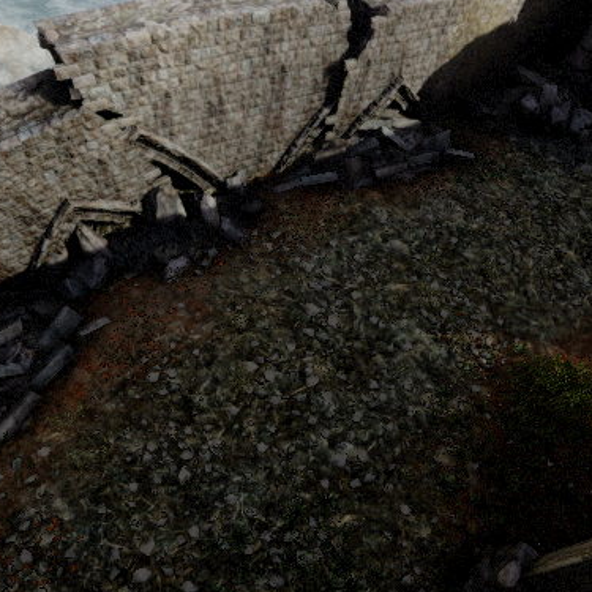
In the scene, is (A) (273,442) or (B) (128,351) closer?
(A) (273,442)

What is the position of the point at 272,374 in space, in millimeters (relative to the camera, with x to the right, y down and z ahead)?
(-313, 1171, 7292)

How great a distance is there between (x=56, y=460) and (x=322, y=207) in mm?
5847

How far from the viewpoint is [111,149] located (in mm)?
7546

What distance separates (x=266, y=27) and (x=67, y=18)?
8.57 ft

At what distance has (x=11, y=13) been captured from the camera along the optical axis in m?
17.5

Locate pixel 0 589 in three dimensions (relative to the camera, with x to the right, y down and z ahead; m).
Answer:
(-3.24, 3.26, 5.55)

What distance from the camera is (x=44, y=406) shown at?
6.90 meters

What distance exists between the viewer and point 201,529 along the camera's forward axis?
602 centimetres

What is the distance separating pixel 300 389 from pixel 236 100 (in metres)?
4.61

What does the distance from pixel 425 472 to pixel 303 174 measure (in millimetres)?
5755

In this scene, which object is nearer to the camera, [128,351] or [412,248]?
[128,351]

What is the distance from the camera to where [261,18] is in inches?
298

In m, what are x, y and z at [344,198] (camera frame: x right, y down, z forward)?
(0.95, -1.77, 9.52)

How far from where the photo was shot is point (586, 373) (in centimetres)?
784

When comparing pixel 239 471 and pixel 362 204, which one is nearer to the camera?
pixel 239 471

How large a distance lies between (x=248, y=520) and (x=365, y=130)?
7.32 metres

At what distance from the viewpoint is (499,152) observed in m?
10.8

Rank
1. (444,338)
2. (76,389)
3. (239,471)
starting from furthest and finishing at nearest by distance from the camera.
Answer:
(444,338)
(76,389)
(239,471)

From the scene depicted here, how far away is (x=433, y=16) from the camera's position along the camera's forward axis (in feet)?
29.8

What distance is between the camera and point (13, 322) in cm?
737

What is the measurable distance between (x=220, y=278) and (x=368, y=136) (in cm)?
416

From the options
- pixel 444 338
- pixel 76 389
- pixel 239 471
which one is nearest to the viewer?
pixel 239 471
